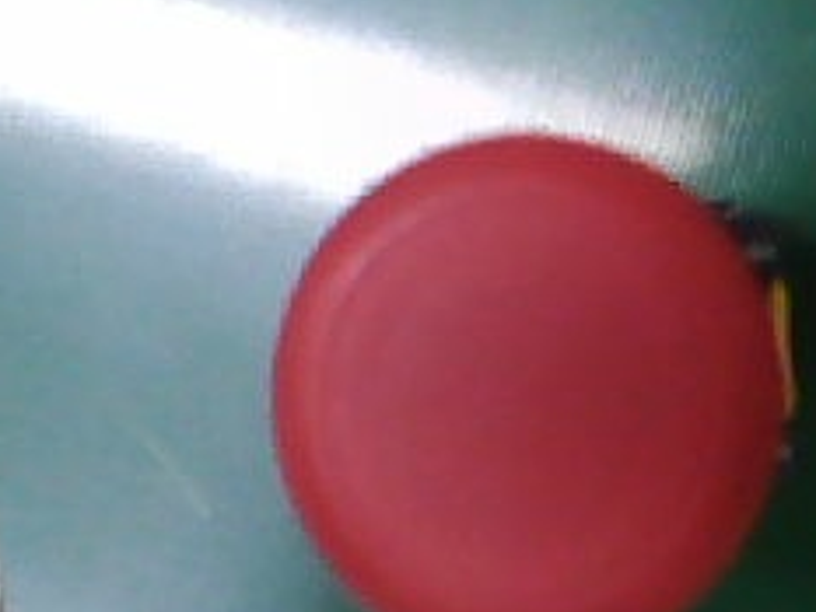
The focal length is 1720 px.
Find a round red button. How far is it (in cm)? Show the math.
Position in the image: (534, 365)
Edge pixels: (274, 402), (786, 402)
Size in the image = 786 − 274 = 512 px
Actual size ≈ 3.5 cm
Depth = focal length × actual size / size in the image = 1720 × 3.5 / 512 = 11.8 cm
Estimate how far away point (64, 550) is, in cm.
20.3
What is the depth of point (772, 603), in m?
0.20
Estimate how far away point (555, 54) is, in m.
0.20
